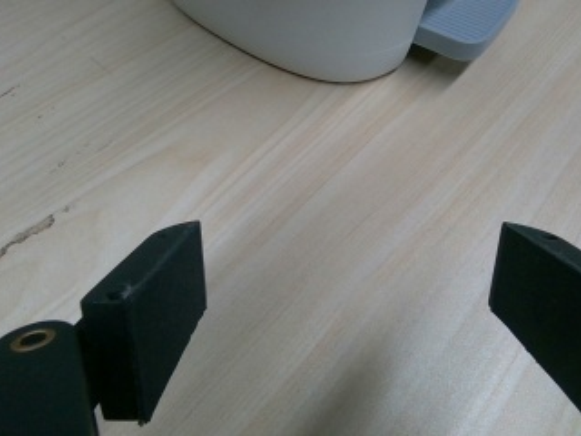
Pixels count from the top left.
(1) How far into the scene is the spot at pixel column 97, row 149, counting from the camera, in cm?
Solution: 19.5
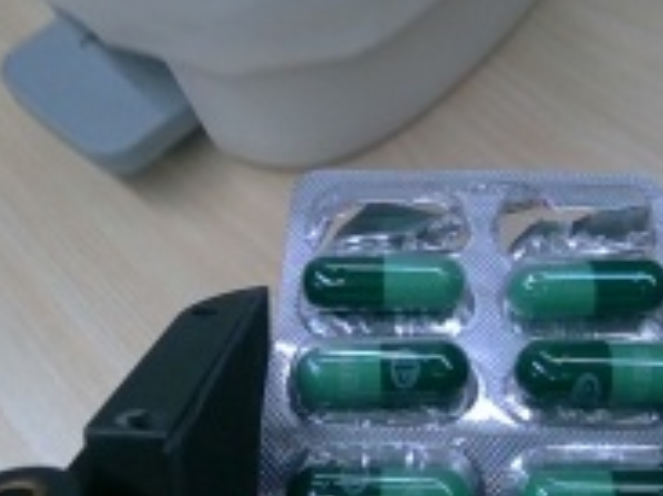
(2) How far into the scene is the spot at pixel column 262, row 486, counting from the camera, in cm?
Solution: 8.4
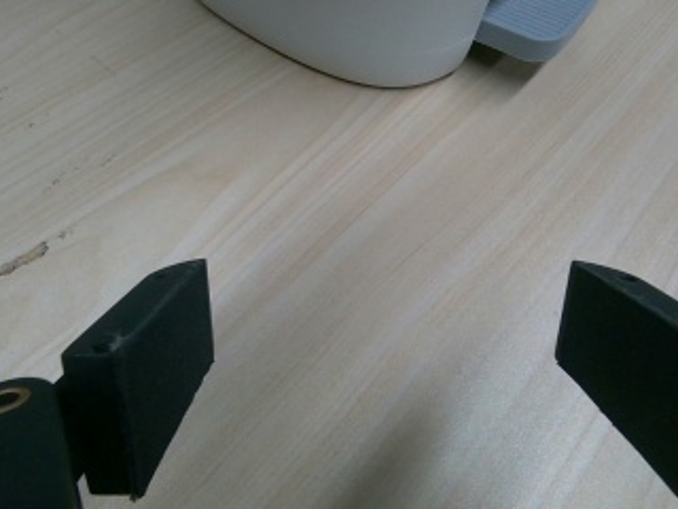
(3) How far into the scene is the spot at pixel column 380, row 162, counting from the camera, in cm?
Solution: 19.3
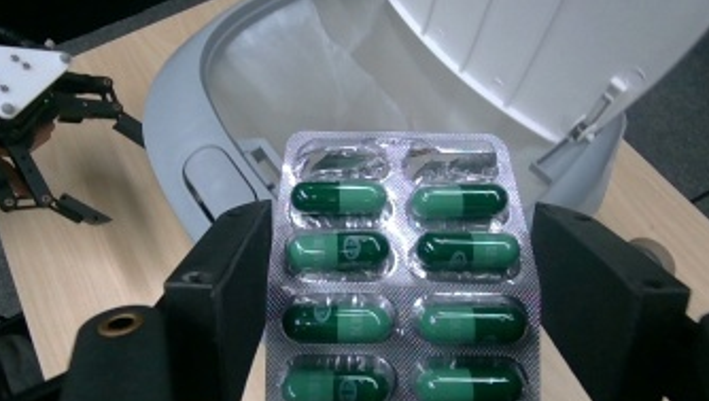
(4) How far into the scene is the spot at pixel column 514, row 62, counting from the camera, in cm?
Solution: 22.0
